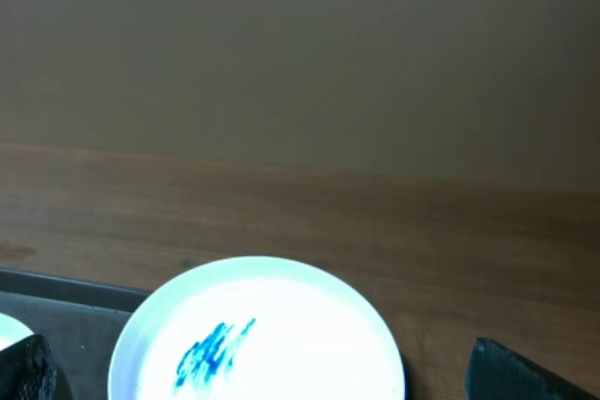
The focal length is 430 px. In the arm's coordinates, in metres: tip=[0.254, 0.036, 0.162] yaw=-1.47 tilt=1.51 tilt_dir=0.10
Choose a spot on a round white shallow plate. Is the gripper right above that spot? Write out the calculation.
Round white shallow plate: at (256, 358)
Spot straight below the gripper: below the image
Gap right in the image ≈ 0.002 m
Gap up in the image ≈ 0.145 m
Image right, in the arm's axes = (cos(yaw), sin(yaw)) = (cos(-1.47), sin(-1.47)) = (0.101, -0.995)
Image up, in the arm's axes = (-sin(yaw), cos(yaw)) = (0.995, 0.101)
Move = gap right × image right + gap up × image up = 0.002 × (0.101, -0.995) + 0.145 × (0.995, 0.101) = (0.144, 0.013) m
New position = tip + move = (0.254, 0.036) + (0.144, 0.013) = (0.398, 0.049) m
Distance to move = √(0.144² + 0.013²) = 0.145 m
Lined up (within 0.02 m)? 0.145 ≥ 0.02, so no
